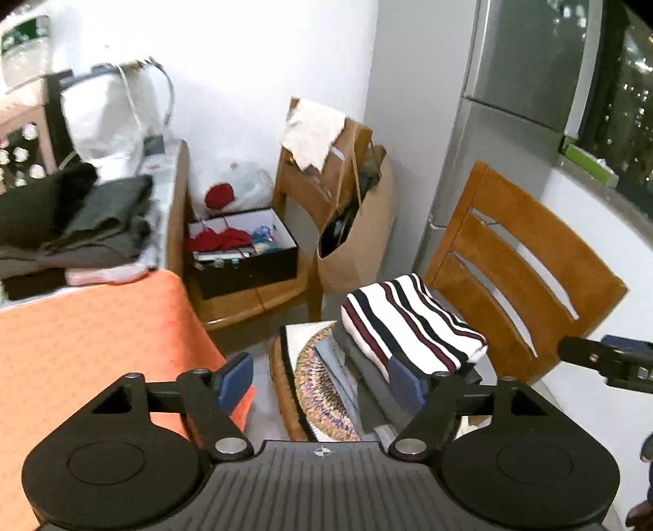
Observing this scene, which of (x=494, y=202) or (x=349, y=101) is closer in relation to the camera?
(x=494, y=202)

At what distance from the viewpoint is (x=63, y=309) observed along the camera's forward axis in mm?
315

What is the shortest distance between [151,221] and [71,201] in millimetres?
142

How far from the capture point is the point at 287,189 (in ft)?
3.331

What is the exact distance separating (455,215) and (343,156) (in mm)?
316

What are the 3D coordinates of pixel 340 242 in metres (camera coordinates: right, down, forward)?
(0.041, -0.098, 0.693)

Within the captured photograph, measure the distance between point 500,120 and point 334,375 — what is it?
2.662 feet

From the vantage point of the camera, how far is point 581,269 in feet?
1.268

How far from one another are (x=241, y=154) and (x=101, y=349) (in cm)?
90.4

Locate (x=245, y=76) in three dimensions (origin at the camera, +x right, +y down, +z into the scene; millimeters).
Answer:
(-252, -692, 820)

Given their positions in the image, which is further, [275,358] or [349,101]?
[349,101]

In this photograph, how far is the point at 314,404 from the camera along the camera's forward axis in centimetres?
61.9

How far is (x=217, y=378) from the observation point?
0.096 m

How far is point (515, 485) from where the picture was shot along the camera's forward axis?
43mm

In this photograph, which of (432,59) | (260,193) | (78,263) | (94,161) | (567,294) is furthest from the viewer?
(260,193)

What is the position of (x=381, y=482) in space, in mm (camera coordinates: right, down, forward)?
(12, 39, 51)

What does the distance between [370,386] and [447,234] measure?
0.399 metres

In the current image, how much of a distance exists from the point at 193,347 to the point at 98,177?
339mm

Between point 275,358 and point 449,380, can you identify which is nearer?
point 449,380

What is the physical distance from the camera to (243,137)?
96.6 cm

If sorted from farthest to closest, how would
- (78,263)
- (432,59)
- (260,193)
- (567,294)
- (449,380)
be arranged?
(260,193) > (432,59) > (567,294) > (78,263) > (449,380)

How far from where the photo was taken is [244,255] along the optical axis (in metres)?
0.808

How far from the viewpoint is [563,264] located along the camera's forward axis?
42.4 cm
